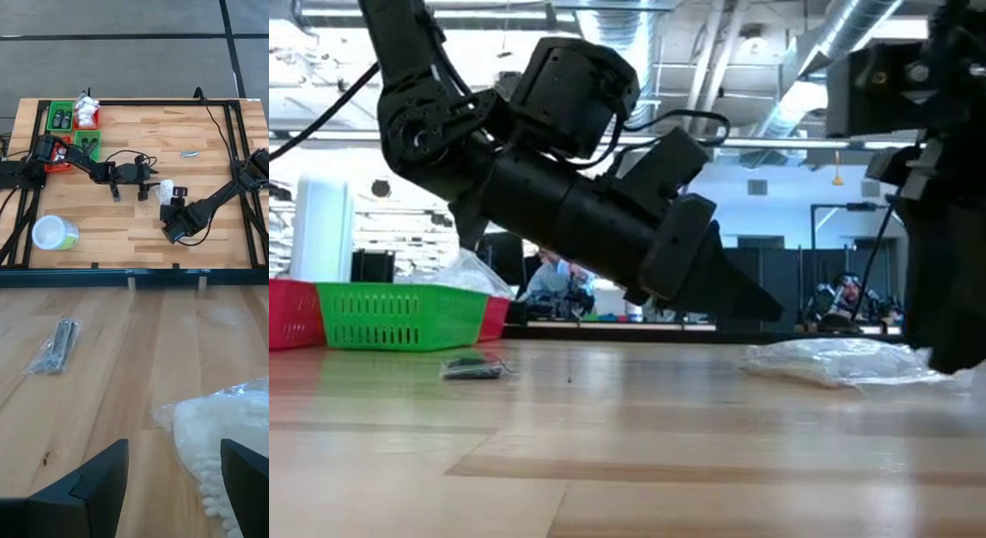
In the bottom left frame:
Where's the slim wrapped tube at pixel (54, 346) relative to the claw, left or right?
left

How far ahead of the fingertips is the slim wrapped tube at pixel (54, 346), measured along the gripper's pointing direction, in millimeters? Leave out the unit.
157

